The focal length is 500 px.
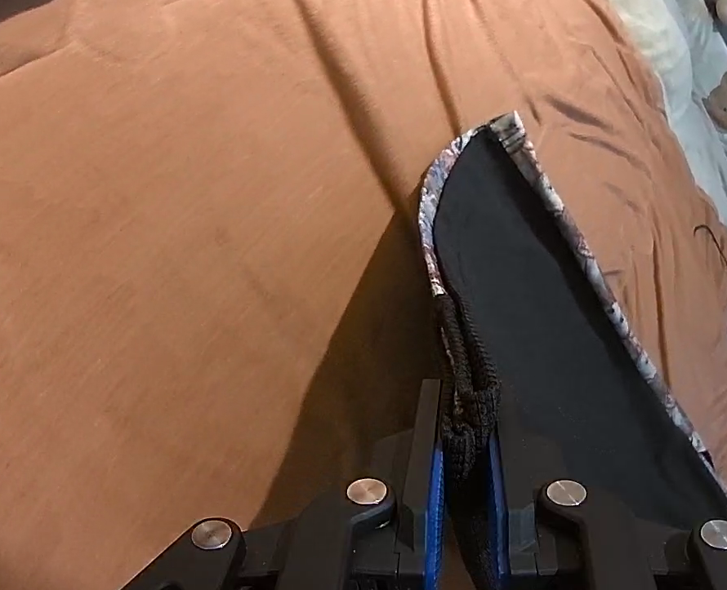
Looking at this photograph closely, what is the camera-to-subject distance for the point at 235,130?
0.709 ft

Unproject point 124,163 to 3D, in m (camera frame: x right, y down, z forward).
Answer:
(-0.096, -0.048, 0.177)

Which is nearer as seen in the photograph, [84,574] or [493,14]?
[84,574]

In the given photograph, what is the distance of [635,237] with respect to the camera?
0.491 meters

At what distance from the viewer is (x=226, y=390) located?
0.182 m

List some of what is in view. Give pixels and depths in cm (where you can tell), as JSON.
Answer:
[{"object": "black pants", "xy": [562, 349]}, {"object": "orange-brown bedspread", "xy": [131, 228], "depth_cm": 17.3}]

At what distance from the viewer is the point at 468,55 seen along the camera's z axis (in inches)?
14.72

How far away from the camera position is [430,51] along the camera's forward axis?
0.341 m

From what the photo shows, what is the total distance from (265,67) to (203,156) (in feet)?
0.226

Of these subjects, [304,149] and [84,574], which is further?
[304,149]

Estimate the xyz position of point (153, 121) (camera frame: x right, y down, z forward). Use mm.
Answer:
(-90, -69, 190)

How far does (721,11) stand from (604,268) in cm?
130.4

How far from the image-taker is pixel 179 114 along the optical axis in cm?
19.9

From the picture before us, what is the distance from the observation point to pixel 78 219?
0.525 feet

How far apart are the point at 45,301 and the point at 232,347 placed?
0.074 metres

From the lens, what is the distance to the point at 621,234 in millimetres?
472

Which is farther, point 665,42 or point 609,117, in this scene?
point 665,42

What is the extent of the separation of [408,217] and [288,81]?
0.325 feet
